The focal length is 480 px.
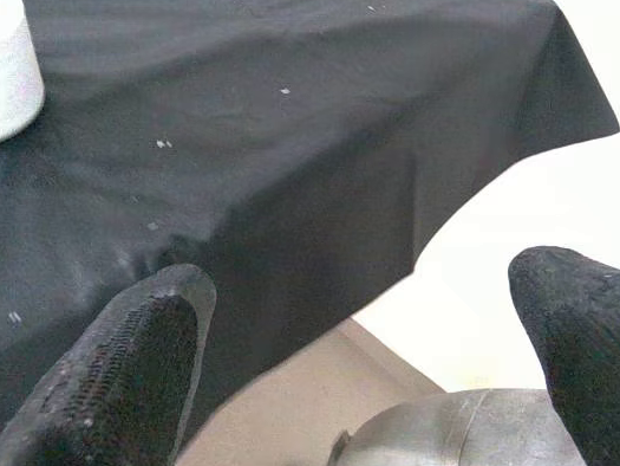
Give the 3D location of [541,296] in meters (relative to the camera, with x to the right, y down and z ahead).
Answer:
(0.042, 0.011, 0.085)

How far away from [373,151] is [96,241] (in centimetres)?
13.1

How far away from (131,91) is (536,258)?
0.184 meters

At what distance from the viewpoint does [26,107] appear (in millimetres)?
183

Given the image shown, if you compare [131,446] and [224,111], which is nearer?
[131,446]

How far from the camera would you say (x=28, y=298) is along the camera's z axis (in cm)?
15.1

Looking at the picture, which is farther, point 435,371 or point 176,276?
point 435,371

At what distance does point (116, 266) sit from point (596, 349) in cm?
14.0

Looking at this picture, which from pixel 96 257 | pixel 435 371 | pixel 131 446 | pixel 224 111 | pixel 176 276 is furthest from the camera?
pixel 435 371

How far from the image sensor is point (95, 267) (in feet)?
0.524

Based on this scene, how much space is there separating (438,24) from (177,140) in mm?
182

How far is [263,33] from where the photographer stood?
0.831 ft

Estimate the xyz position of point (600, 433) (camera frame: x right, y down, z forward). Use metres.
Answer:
(0.043, 0.030, 0.069)

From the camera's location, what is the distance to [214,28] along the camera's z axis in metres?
0.249

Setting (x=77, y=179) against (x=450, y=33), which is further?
(x=450, y=33)

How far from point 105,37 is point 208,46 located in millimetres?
48

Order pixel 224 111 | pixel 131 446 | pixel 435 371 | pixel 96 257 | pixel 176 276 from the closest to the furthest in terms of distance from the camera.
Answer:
pixel 131 446 → pixel 176 276 → pixel 96 257 → pixel 224 111 → pixel 435 371

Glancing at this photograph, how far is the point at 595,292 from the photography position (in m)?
0.072

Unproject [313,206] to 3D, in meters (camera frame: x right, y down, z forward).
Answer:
(0.002, -0.012, 0.212)

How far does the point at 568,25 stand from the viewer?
329mm

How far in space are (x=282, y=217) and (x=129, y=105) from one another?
3.21 inches

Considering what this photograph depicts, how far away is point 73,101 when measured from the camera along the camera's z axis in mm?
203

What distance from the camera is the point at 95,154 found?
0.188 metres
